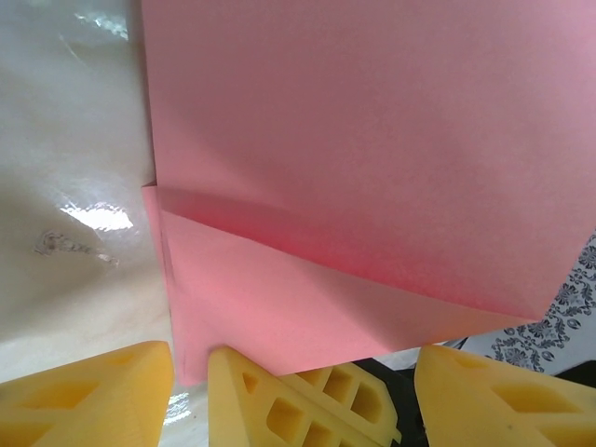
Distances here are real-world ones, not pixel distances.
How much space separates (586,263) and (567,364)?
146 mm

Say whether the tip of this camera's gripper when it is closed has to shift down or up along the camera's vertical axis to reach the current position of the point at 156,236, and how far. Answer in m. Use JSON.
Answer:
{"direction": "up", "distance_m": 0.032}

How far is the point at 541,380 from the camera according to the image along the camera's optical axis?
2.78 inches

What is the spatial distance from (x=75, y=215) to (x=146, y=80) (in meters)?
0.036

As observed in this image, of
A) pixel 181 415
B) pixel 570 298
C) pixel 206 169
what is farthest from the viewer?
pixel 570 298

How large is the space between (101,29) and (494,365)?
106 mm

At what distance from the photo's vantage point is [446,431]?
77mm

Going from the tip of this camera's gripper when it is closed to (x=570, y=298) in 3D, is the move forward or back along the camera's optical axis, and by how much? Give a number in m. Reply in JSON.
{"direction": "forward", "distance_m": 0.407}

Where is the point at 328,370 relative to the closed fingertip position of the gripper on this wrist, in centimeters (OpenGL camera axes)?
(1.0, -0.9, -1.6)

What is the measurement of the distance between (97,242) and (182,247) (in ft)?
0.070

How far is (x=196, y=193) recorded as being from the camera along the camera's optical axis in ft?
0.319

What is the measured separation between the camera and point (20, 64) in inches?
2.61

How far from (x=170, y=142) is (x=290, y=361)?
0.068m

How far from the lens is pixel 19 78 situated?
67mm

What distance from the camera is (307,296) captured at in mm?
99

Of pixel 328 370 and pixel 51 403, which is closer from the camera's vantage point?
pixel 51 403

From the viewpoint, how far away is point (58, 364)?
106 millimetres

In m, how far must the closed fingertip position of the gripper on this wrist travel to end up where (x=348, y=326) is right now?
0.017

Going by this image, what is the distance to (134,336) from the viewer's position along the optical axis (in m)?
0.119

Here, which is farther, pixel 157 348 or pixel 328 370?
pixel 328 370

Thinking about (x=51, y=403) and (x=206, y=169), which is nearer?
(x=51, y=403)

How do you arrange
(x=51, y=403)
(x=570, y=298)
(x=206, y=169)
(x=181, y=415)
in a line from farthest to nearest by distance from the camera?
(x=570, y=298), (x=181, y=415), (x=206, y=169), (x=51, y=403)

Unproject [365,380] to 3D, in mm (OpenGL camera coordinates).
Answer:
(22, -46, -110)

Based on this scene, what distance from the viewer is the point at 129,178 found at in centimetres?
9.1

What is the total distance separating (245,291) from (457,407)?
2.24 inches

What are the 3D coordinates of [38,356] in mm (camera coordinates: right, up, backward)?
(-70, -36, -100)

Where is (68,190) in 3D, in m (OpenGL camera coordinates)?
(-0.051, 0.008, -0.083)
